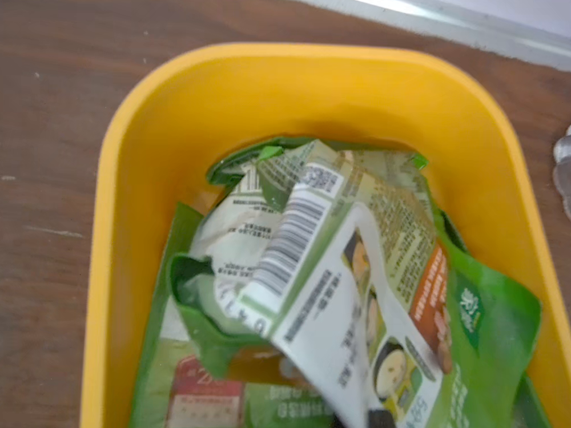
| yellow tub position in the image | (305, 60) |
